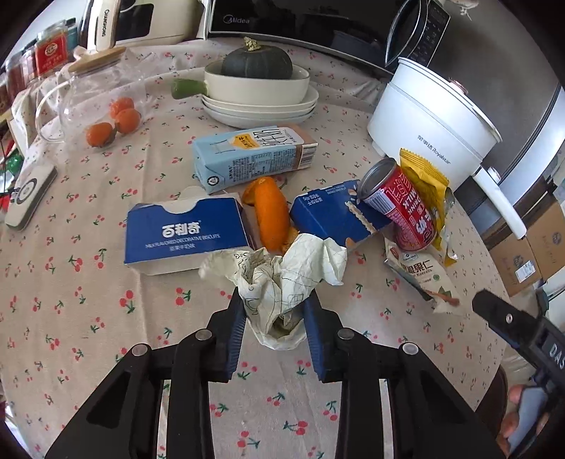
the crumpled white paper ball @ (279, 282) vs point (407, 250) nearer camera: the crumpled white paper ball @ (279, 282)
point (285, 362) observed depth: 13.2 centimetres
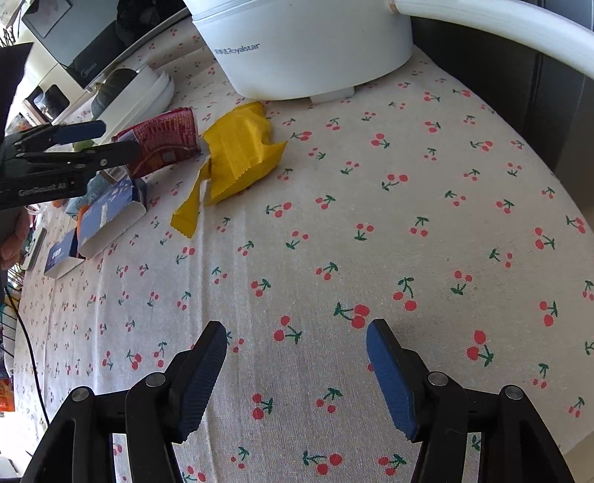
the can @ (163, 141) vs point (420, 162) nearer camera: point (420, 162)
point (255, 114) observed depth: 20.8 centimetres
